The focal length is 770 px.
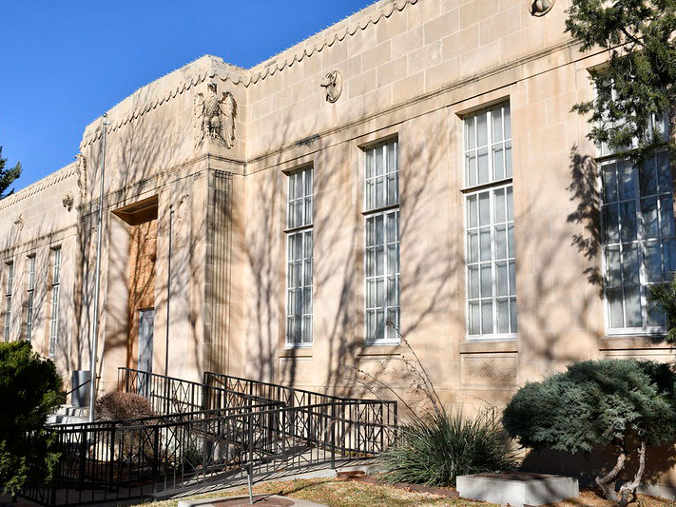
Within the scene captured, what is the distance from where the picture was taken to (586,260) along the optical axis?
1204 centimetres

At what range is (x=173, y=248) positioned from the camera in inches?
790

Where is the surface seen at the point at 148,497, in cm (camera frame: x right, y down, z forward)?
(-278, 359, 1122)

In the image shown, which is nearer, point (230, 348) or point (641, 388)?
point (641, 388)

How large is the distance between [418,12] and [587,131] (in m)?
4.82

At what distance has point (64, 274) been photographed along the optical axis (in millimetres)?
28553

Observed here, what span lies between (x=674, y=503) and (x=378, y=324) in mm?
6829

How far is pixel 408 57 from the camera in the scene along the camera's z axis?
1554 centimetres

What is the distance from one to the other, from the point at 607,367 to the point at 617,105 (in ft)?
10.8

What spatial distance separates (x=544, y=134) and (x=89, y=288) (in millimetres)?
16676

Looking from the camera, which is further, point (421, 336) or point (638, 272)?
point (421, 336)

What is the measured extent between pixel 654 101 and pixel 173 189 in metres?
14.1

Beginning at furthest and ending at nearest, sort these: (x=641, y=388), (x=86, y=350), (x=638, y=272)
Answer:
(x=86, y=350) > (x=638, y=272) > (x=641, y=388)

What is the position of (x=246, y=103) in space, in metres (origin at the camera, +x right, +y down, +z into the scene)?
(-2.37, -3.89, 19.83)

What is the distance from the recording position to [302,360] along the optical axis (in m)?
17.1

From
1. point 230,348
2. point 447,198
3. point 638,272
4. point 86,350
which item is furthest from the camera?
point 86,350

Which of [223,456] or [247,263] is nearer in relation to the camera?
[223,456]

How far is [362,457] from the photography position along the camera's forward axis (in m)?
13.6

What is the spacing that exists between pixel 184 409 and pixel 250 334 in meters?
2.35

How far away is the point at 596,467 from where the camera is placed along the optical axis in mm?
11300

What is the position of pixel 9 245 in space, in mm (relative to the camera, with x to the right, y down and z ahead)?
(-14684, -341, 34097)

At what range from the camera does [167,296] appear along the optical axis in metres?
20.1

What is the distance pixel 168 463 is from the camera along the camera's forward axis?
14477 millimetres
